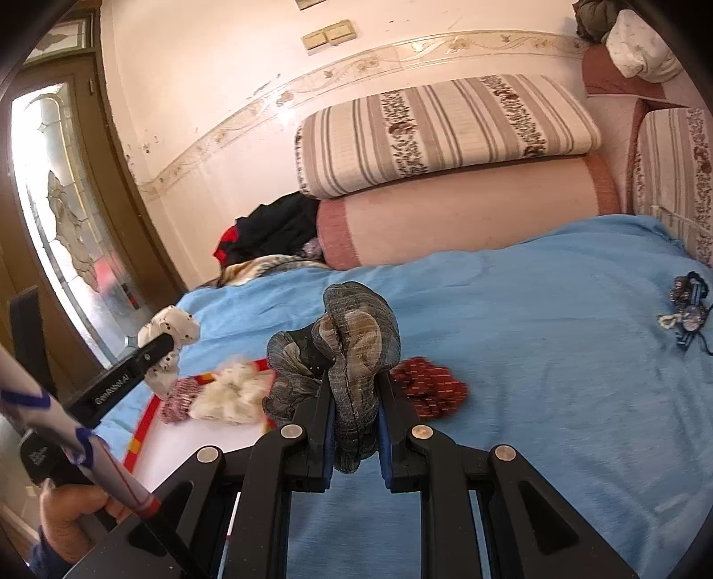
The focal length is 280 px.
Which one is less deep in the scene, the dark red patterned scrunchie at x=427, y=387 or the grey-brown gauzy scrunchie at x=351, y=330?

I'd say the grey-brown gauzy scrunchie.

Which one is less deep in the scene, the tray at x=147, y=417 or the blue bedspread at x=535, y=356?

I'd say the blue bedspread.

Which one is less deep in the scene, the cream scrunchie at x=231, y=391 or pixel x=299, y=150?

I'd say the cream scrunchie at x=231, y=391.

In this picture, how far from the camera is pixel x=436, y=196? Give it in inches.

Depth: 21.4 inches.

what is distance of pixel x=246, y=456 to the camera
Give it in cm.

6.8 centimeters, roughly.

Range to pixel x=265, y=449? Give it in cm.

That's 6.8 centimeters.

